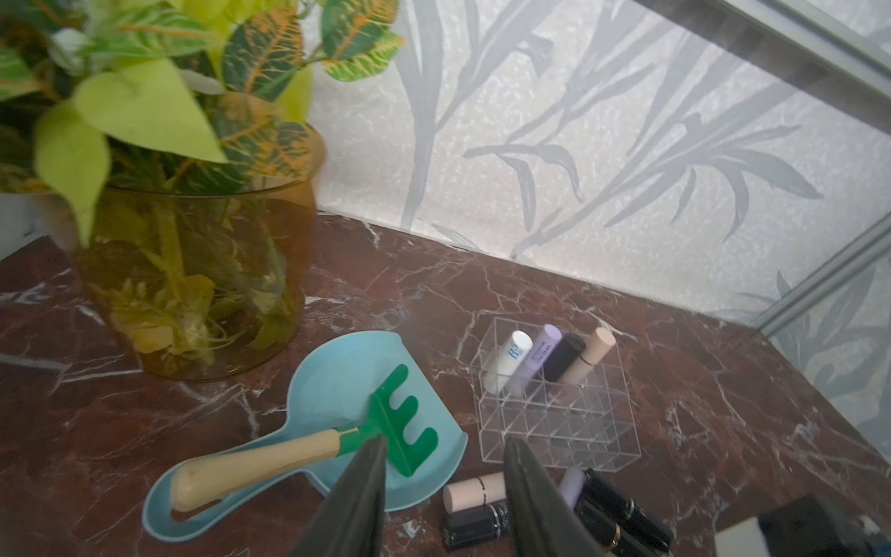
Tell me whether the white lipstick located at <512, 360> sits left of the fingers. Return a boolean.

false

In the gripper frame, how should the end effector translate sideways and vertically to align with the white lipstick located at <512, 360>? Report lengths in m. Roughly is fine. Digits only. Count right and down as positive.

0.06, 0.10

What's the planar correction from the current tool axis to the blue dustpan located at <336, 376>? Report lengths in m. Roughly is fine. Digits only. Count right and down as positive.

-0.10, 0.12

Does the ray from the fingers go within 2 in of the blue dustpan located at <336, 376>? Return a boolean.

false

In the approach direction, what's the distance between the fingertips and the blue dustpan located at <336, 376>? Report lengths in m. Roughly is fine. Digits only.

0.15

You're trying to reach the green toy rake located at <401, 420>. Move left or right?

left

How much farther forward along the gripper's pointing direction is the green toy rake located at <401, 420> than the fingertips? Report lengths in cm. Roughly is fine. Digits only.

12

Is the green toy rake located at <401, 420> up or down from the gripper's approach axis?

down

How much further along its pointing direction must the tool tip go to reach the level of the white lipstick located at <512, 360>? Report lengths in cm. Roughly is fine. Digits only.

15

